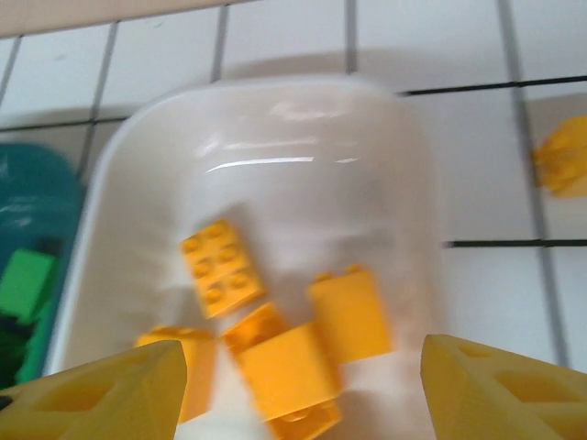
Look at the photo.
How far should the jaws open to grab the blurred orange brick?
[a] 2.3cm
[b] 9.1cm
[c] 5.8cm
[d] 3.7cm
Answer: d
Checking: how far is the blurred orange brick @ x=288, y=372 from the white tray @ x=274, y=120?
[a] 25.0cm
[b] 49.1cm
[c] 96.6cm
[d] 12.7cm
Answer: d
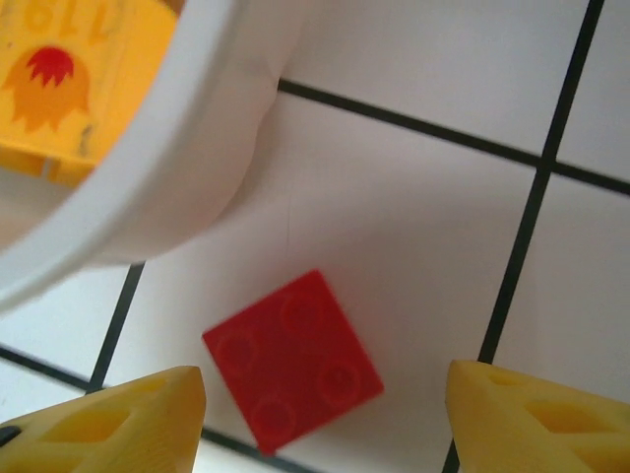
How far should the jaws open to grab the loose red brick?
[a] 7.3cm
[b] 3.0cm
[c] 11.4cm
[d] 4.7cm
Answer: b
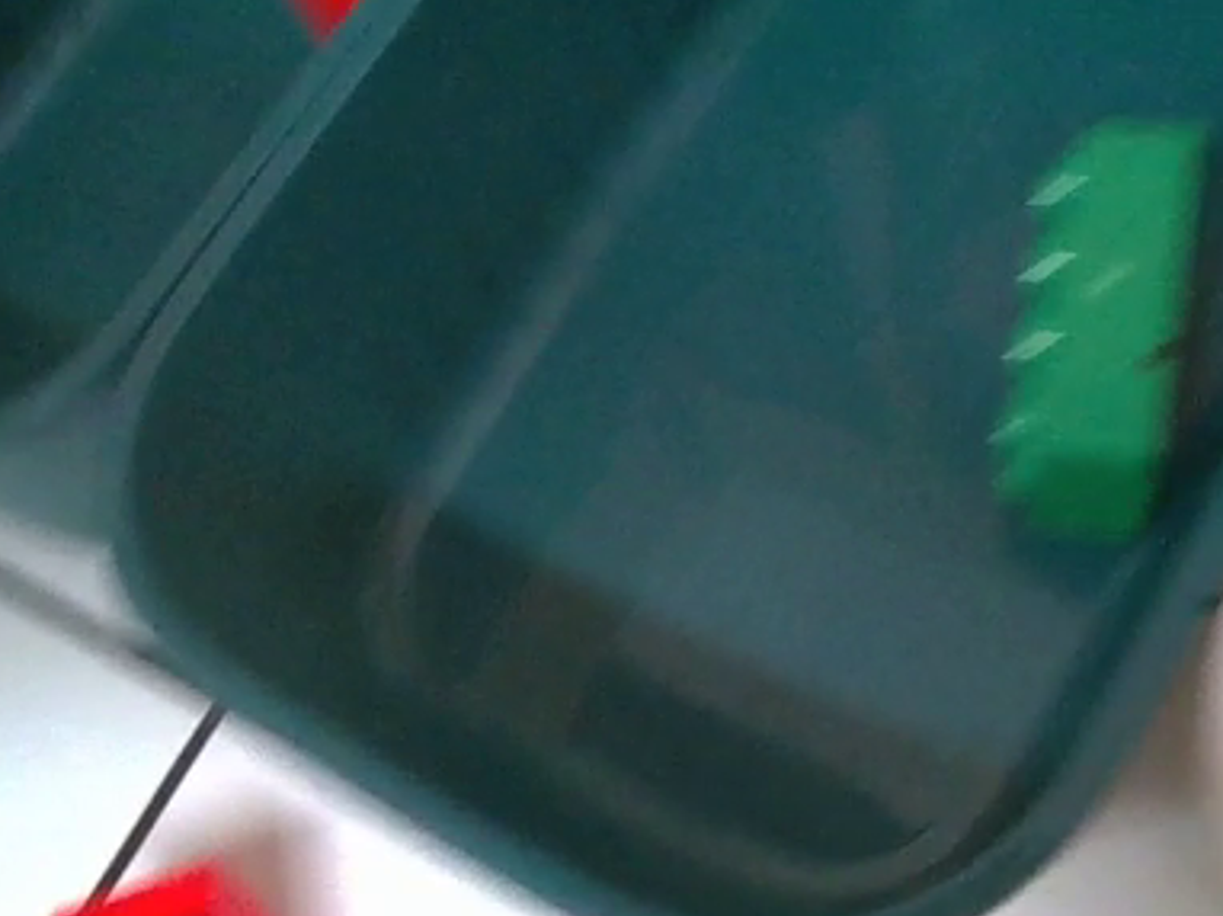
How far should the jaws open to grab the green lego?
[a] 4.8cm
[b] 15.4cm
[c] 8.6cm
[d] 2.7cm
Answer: d
